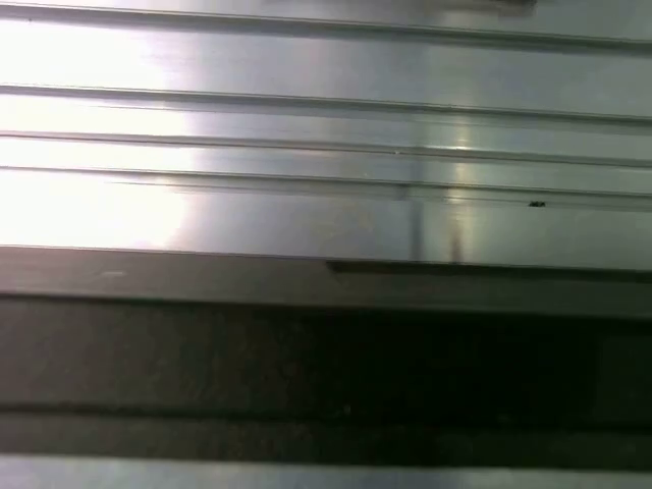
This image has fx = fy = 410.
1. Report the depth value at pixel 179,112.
about 203 mm
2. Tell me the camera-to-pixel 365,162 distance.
about 209 mm
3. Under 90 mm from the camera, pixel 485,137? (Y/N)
N
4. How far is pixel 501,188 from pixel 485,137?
about 29 mm
